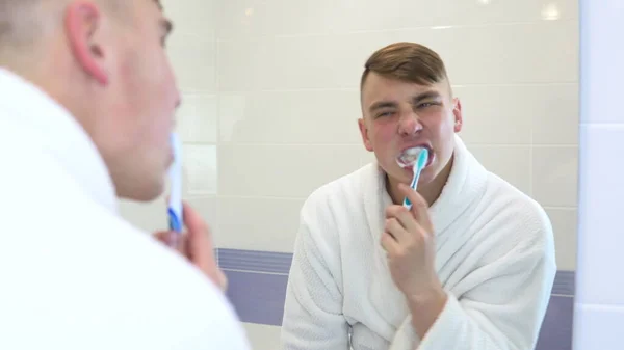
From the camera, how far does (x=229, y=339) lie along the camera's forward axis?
36cm

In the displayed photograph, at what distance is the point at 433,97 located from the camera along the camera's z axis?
0.92 meters

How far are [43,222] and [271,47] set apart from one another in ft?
2.44

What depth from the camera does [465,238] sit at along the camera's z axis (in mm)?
931

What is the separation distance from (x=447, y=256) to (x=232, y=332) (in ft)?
2.04

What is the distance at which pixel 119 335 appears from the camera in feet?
1.03

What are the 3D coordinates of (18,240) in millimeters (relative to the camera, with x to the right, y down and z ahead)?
(-152, 34, 319)

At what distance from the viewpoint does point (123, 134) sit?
49cm

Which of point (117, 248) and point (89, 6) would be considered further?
point (89, 6)

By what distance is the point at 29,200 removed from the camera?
1.09 ft

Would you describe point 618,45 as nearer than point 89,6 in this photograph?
No

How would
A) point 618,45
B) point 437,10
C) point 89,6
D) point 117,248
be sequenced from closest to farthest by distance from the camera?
point 117,248 → point 89,6 → point 618,45 → point 437,10

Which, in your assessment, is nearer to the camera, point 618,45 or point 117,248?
point 117,248

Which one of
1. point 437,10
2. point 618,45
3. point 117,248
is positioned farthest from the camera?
point 437,10

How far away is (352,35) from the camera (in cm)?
98

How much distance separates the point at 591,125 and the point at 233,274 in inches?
23.6

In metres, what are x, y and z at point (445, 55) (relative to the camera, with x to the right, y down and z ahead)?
(0.20, -0.18, 0.93)

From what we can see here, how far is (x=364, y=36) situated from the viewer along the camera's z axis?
98cm

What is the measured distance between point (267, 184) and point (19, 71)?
0.62 m

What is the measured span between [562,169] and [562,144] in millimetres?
35

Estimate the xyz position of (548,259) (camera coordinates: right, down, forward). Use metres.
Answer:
(0.34, 0.12, 0.88)

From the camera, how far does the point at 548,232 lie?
88cm

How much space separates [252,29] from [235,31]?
3cm
